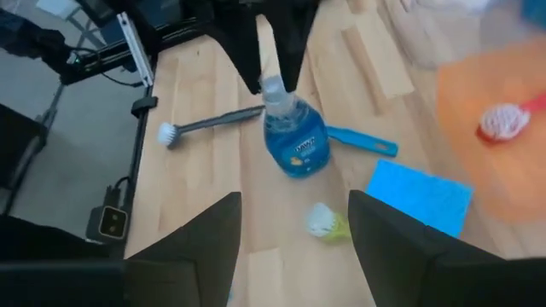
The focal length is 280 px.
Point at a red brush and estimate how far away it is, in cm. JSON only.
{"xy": [505, 119], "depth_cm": 30.2}
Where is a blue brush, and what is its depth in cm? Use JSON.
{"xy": [351, 137], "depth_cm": 37.5}
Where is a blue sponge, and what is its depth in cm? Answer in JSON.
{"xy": [432, 199], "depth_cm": 30.7}
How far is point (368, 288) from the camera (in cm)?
29.9
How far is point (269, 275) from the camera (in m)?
0.34
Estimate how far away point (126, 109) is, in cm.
201.3
